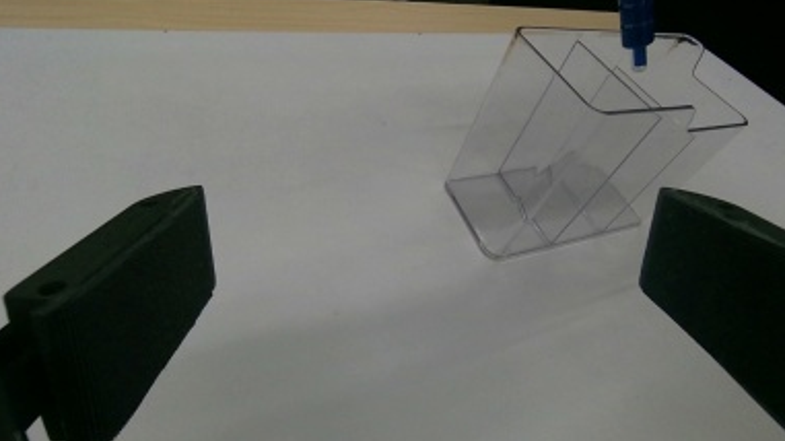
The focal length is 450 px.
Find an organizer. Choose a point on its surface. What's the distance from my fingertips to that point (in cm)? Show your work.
Where the fingertips would meet: at (435, 227), depth ≈ 11.4 cm
Organizer: at (596, 130), depth ≈ 17.3 cm
Forward = object depth − fingertip depth = 17.3 − 11.4 = 5.9 cm
Right of the fingertips ≈ 6.8 cm
Down from the fingertips ≈ -3.4 cm
Straight-line distance = √(forward² + right² + down²) = √(5.9² + 6.8² + (-3.4)²) = 9.6 cm
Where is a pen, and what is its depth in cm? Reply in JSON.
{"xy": [639, 9], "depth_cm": 16.8}
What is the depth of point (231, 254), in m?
0.205
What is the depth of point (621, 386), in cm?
20.9
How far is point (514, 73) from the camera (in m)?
0.201
